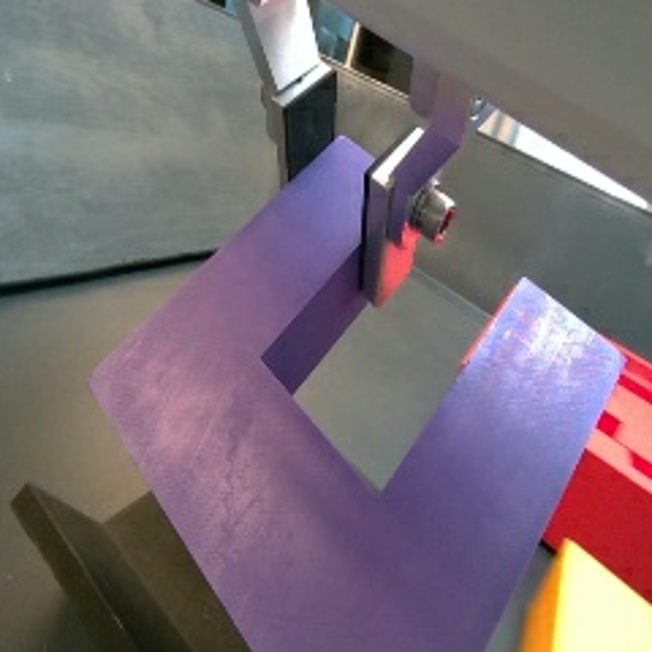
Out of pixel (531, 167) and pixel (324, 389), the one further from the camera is pixel (531, 167).
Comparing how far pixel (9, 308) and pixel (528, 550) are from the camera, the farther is pixel (9, 308).
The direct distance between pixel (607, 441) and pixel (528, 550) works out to 0.15m.
